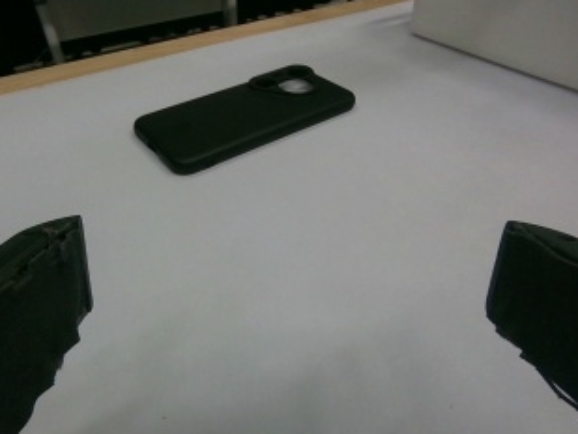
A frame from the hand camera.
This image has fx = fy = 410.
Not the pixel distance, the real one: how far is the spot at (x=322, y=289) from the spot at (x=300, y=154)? 11.4 cm
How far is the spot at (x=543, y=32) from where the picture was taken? 36.5 cm
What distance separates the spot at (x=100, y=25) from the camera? 148.5 cm
